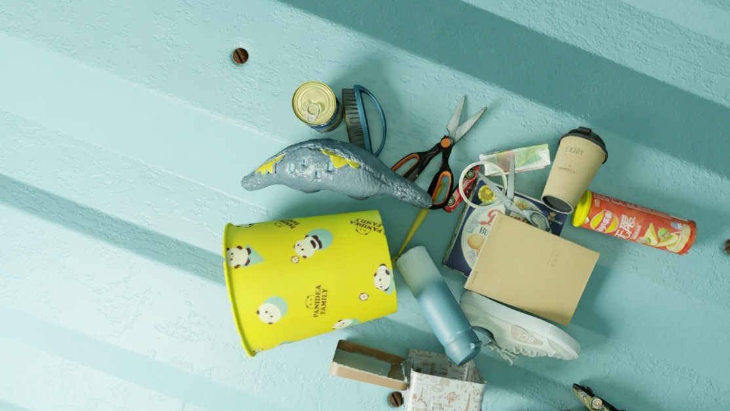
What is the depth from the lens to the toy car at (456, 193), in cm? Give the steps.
Edges: (476, 170), (445, 212)
Physical span parallel to the image plane ≈ 9.5 cm
Apparent span = sqrt((476 - 445)^2 + (212 - 170)^2) = 52 px
Focal length ≈ 600 px
Depth = focal length * physical span / apparent span = 600 * 9.5 / 52 = 109.6 cm
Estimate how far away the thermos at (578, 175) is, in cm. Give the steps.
Edges: (594, 132), (546, 205)
Physical span parallel to the image plane ≈ 15.7 cm
Apparent span = sqrt((594 - 546)^2 + (205 - 132)^2) = 87 px
Depth = focal length * physical span / apparent span = 600 * 15.7 / 87 = 108.3 cm
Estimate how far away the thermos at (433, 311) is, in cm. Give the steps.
Edges: (406, 251), (471, 360)
Physical span parallel to the image plane ≈ 22.5 cm
Apparent span = sqrt((471 - 406)^2 + (360 - 251)^2) = 127 px
Depth = focal length * physical span / apparent span = 600 * 22.5 / 127 = 106.3 cm
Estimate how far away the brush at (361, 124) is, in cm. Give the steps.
Edges: (358, 84), (373, 154)
Physical span parallel to the image plane ≈ 13.0 cm
Apparent span = sqrt((373 - 358)^2 + (154 - 84)^2) = 72 px
Depth = focal length * physical span / apparent span = 600 * 13.0 / 72 = 108.3 cm
